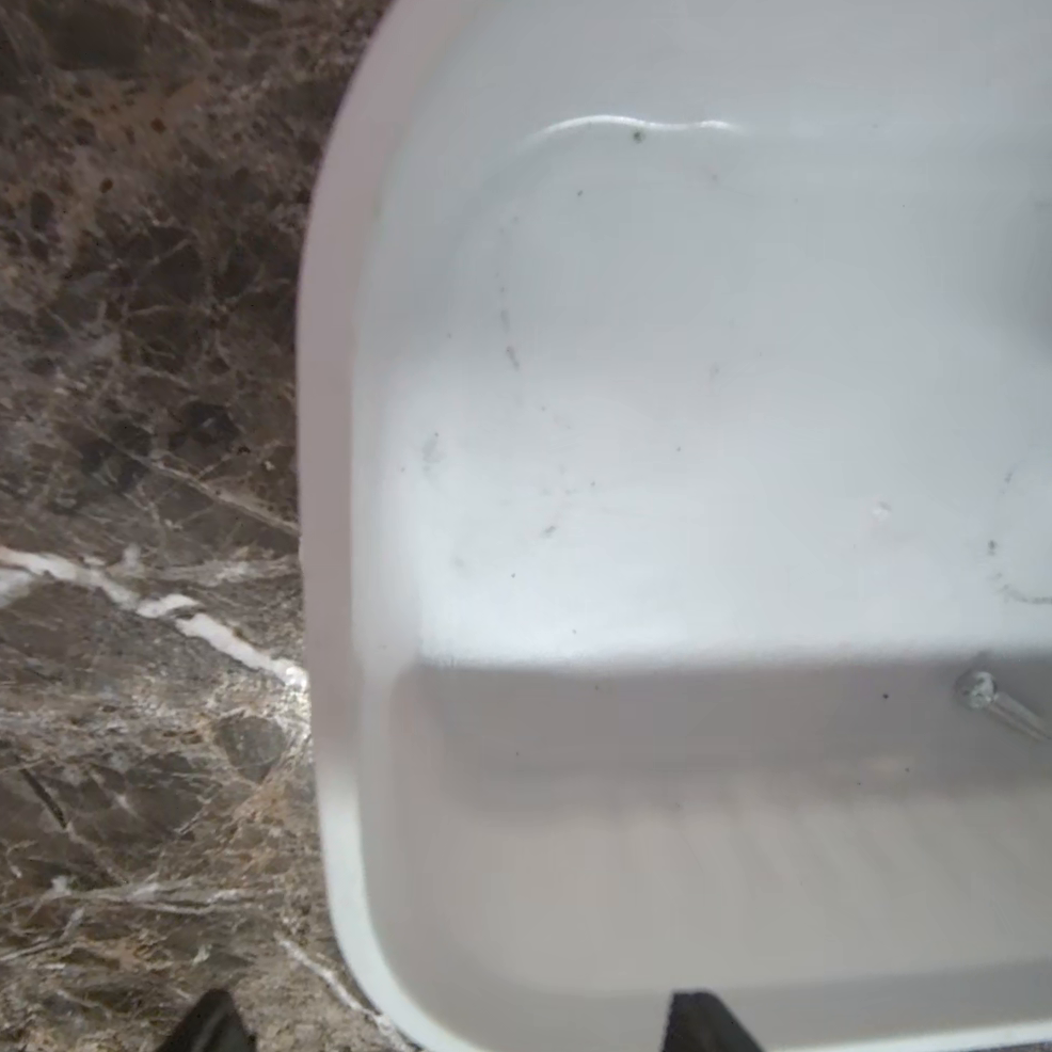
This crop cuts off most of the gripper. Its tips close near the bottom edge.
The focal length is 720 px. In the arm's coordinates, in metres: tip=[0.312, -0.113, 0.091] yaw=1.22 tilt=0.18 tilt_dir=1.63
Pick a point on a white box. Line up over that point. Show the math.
White box: at (346, 763)
Spot straight below the gripper: (406, 729)
Gap right in the picture ≈ -0.012 m
Gap up in the picture ≈ 0.036 m (measured parallel to the ground, though from here the point appears below the landing spot)
Picture right, in the arm's axes = (cos(yaw), sin(yaw)) = (cos(1.22), sin(1.22)) = (0.344, 0.939)
Picture up, in the arm's axes = (-sin(yaw), cos(yaw)) = (-0.939, 0.344)
Move = gap right × picture right + gap up × picture up = -0.012 × (0.344, 0.939) + 0.036 × (-0.939, 0.344) = (-0.038, 0.001) m
New position = tip + move = (0.312, -0.113) + (-0.038, 0.001) = (0.274, -0.112) m
Distance to move = √((-0.038)² + 0.001²) = 0.038 m
Lined up before moving (within 0.02 m)? 0.038 ≥ 0.02, so no
